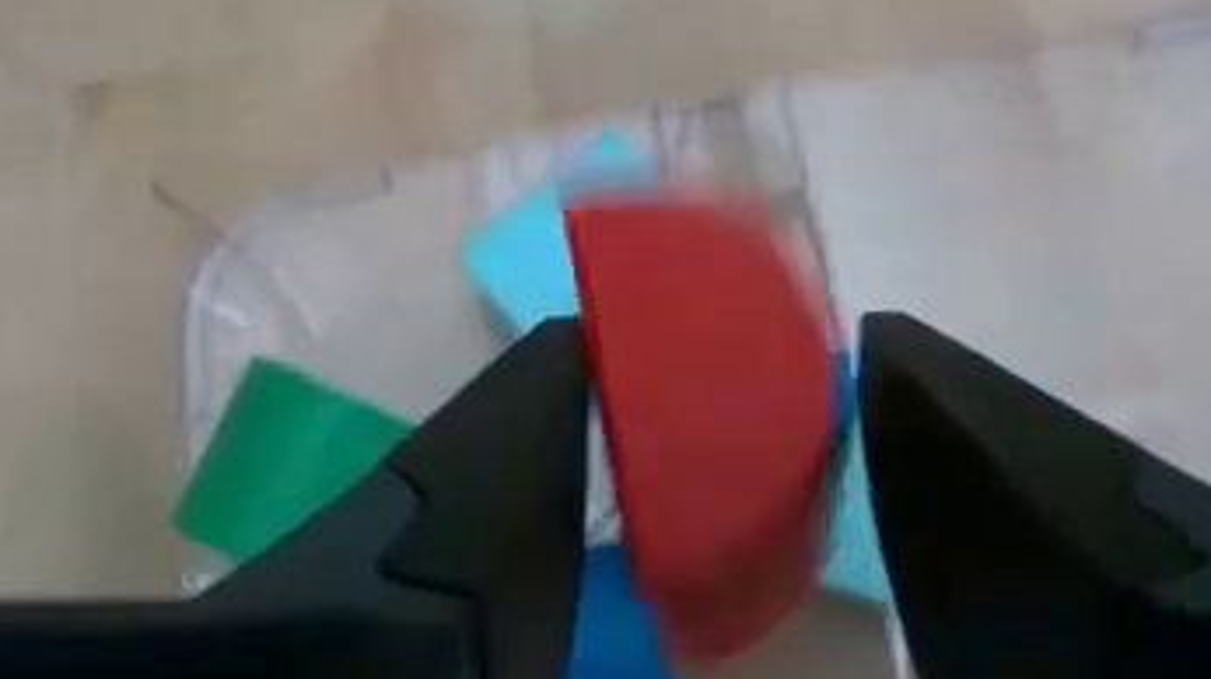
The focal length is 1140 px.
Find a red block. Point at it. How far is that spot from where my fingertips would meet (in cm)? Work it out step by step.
Where the fingertips would meet: at (720, 373), depth ≈ 10.9 cm
Red block: at (701, 411), depth ≈ 9.7 cm
Ahead = object depth − fingertip depth = 9.7 − 10.9 = -1.2 cm
Right of the fingertips ≈ -0.3 cm
Down from the fingertips ≈ 0.1 cm
Total distance = √(ahead² + right² + down²) = √((-1.2)² + (-0.3)² + 0.1²) = 1.2 cm
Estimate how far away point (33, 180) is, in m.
0.223
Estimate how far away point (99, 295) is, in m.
0.214
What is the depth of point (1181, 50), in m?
0.215
